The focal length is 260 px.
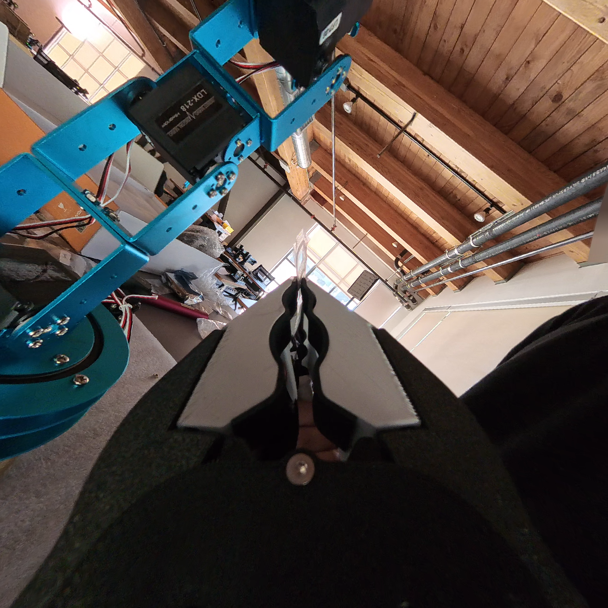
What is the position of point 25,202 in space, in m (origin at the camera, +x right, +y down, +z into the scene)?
(-0.131, -0.048, 0.120)

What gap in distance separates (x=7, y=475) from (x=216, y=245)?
1.754ft

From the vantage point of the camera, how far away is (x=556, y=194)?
1.757m

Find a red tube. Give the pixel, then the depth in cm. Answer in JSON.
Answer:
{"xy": [171, 304], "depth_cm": 41.4}

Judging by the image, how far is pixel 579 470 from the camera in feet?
0.531

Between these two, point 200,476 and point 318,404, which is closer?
point 200,476

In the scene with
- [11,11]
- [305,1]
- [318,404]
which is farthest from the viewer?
[11,11]

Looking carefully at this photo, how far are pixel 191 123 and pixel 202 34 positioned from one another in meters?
0.045

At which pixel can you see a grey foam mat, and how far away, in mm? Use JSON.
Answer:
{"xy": [98, 477], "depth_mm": 54}

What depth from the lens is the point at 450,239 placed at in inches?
137.93

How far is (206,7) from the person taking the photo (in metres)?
3.559

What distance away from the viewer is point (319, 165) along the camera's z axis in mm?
4630

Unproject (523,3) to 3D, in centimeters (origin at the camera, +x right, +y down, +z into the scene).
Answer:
(134.2, -183.6, 155.6)

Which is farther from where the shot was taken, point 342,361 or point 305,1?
point 305,1

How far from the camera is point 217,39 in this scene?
0.133m

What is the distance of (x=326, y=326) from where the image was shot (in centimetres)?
9.7

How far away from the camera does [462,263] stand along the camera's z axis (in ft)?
10.912

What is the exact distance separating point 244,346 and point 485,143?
3040 mm

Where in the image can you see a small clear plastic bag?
(300, 251)

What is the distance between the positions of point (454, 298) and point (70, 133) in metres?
5.133
